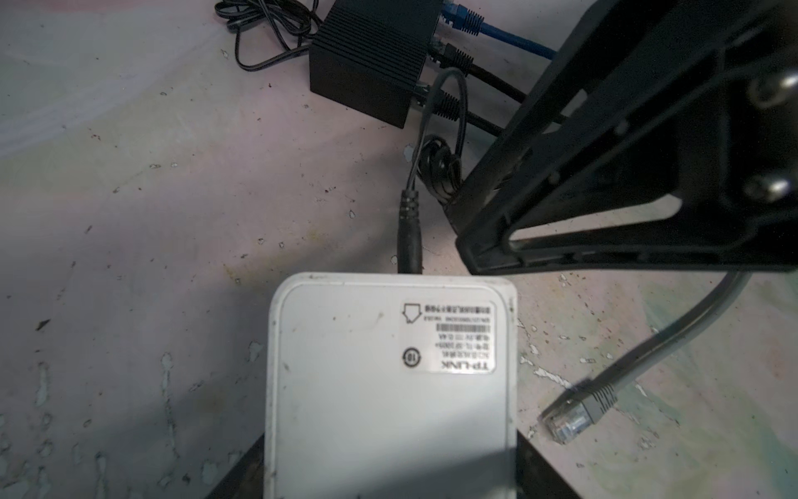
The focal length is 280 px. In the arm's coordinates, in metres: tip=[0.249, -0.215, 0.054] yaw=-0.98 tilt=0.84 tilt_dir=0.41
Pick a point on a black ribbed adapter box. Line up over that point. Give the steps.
Black ribbed adapter box: pixel (372, 38)
Where the gripper would land: (385, 435)
Error right in the image ~ -0.006 m
Error up in the image ~ 0.204 m
Image right, in the arm's axes = (cos(yaw), sin(yaw)) = (cos(-0.98), sin(-0.98)) = (0.557, -0.830)
Image up, in the arm's axes = (-sin(yaw), cos(yaw)) = (0.830, 0.557)
Move = error right * image right + error up * image up = -0.006 * (0.557, -0.830) + 0.204 * (0.830, 0.557) = (0.166, 0.119) m
Target = tip + move = (0.249, -0.215) + (0.166, 0.119) = (0.415, -0.096) m
Length of the move = sqrt(0.166**2 + 0.119**2) = 0.204 m
Lined up before the move (within 0.02 m)? 0.204 >= 0.02, so no
